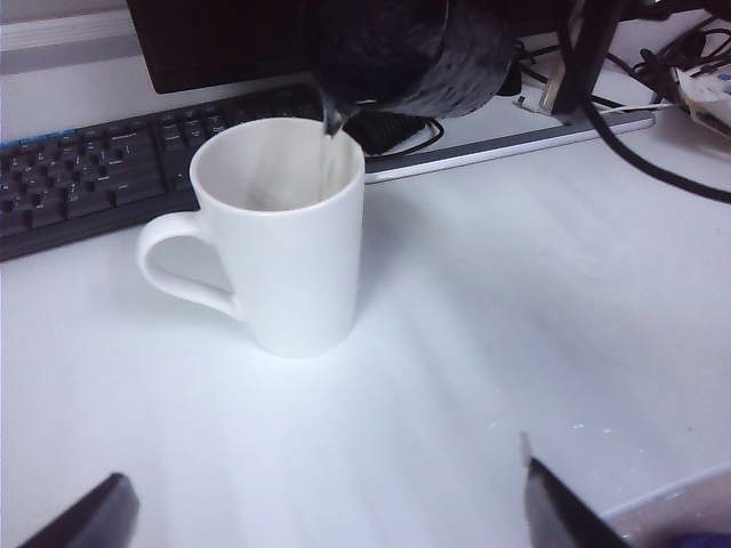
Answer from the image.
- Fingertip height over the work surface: 18.0 centimetres
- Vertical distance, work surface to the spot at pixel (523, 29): 9.1 centimetres
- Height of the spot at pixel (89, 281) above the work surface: 0.0 centimetres
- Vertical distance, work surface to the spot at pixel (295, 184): 8.6 centimetres
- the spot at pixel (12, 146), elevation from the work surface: 2.4 centimetres
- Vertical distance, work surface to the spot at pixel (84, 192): 2.5 centimetres
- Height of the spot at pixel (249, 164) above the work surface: 10.3 centimetres
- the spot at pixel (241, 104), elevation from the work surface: 2.8 centimetres
